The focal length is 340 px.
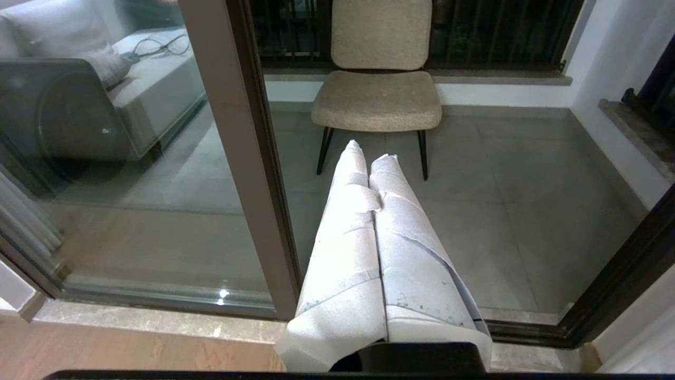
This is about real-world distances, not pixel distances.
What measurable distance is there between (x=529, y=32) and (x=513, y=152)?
749 mm

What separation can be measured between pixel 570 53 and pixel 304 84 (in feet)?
5.521

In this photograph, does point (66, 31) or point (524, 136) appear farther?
point (524, 136)

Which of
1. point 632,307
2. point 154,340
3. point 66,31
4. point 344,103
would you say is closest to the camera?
point 66,31

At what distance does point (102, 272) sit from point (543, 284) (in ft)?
5.589

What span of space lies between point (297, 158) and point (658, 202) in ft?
5.531

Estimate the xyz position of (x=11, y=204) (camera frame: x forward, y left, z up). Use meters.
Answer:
(0.969, 0.949, -0.015)

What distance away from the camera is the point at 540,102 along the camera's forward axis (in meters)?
2.206

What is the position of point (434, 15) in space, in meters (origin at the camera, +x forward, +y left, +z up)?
(2.054, -0.585, 1.120)

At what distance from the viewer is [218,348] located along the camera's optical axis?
1198 mm

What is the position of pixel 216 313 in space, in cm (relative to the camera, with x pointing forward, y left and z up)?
(126.1, 45.6, -42.8)

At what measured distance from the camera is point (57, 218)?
99.4 cm

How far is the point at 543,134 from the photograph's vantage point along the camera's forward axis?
2.075 metres

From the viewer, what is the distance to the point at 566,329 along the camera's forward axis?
117.0cm

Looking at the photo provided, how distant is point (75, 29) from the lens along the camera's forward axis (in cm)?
58.8

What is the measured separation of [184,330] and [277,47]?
1.901 m

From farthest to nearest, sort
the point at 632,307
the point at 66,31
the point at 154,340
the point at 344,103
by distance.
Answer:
the point at 344,103, the point at 154,340, the point at 632,307, the point at 66,31

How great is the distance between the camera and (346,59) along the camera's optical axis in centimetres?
202.5

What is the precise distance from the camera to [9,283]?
1179 mm

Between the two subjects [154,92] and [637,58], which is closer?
[154,92]

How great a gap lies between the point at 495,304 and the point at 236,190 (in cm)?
111.1

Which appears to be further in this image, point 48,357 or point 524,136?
point 524,136

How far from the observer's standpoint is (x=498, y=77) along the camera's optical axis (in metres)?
2.125
